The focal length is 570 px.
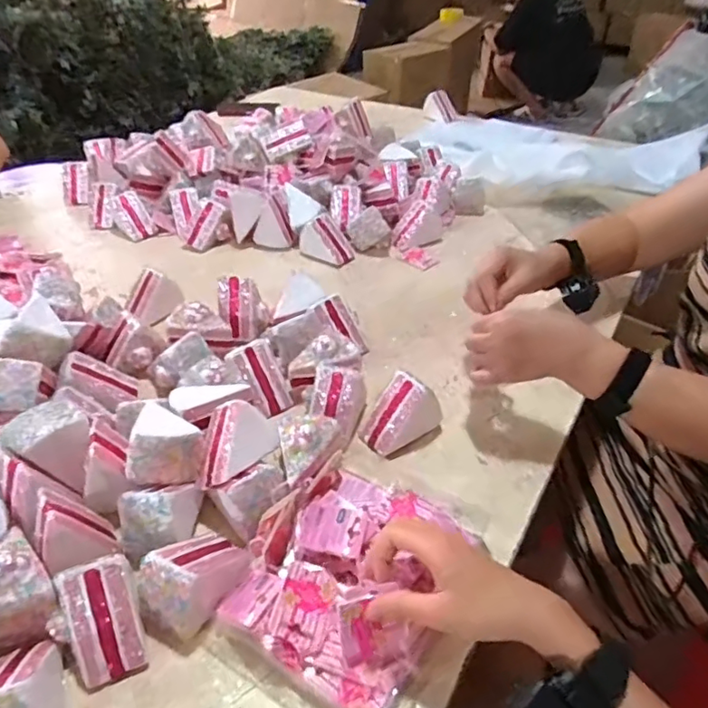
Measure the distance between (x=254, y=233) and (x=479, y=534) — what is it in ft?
2.060

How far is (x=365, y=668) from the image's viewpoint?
1.422ft

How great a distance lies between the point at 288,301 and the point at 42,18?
233.0 centimetres

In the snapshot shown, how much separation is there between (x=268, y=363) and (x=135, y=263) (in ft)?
1.364

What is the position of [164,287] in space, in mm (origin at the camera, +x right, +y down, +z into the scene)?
(-264, -93, 798)

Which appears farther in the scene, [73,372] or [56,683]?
[73,372]

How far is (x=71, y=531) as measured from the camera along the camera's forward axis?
0.470m

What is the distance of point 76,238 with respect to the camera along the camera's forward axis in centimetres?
105.0

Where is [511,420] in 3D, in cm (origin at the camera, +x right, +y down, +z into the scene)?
(18.1, 7.7, 66.2)

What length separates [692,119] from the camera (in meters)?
2.130

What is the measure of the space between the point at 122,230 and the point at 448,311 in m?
0.616

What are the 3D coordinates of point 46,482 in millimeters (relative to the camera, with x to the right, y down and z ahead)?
(-271, 113, 506)

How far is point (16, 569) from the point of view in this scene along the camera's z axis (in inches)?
17.79

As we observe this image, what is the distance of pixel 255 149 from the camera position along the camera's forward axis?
3.466 feet

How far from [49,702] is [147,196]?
0.883m

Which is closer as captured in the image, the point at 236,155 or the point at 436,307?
the point at 436,307

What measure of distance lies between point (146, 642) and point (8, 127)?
229.5 cm

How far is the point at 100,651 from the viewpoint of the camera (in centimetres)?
44.1

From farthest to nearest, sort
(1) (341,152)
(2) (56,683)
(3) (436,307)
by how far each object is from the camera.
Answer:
1. (1) (341,152)
2. (3) (436,307)
3. (2) (56,683)

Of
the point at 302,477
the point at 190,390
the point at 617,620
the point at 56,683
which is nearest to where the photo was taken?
the point at 56,683

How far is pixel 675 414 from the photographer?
21.33 inches

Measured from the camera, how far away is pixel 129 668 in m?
0.444
